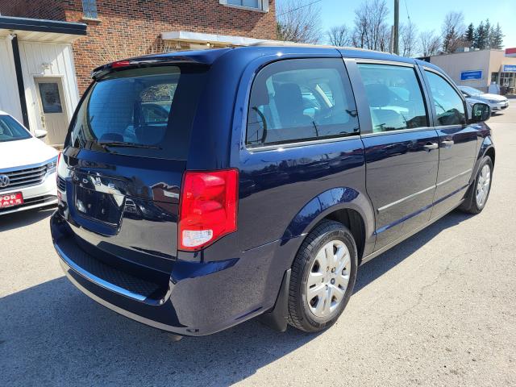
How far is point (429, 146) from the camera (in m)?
2.888
